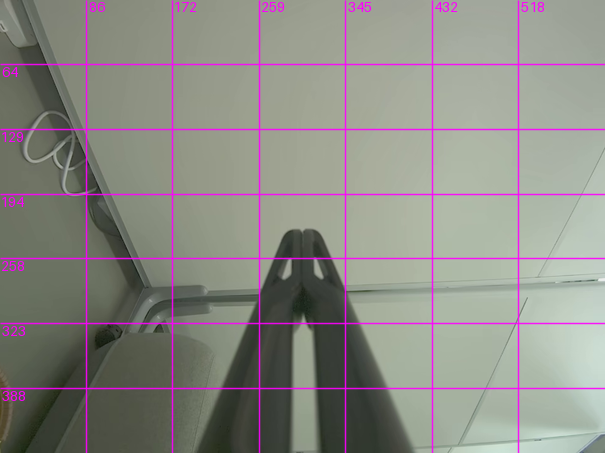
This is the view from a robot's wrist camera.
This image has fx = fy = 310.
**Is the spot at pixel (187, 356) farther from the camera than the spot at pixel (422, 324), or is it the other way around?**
the spot at pixel (422, 324)

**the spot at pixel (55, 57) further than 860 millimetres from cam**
nope

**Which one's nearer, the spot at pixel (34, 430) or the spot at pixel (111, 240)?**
the spot at pixel (34, 430)

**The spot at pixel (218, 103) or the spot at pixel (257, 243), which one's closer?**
the spot at pixel (218, 103)

